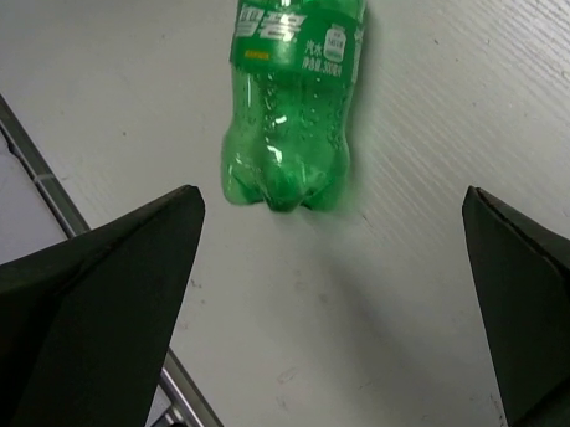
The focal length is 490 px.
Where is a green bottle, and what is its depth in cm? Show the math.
Location: (296, 47)
Endpoints: (233, 36), (359, 48)
Size in pixels = sqrt((359 - 233)^2 + (48 - 36)^2) = 127 px
Real size ≈ 5.8 cm
Depth = focal length * real size / size in pixels = 490 * 5.8 / 127 = 22.4 cm
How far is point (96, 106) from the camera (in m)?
0.329
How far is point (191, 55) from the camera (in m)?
0.299
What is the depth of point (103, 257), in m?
0.091
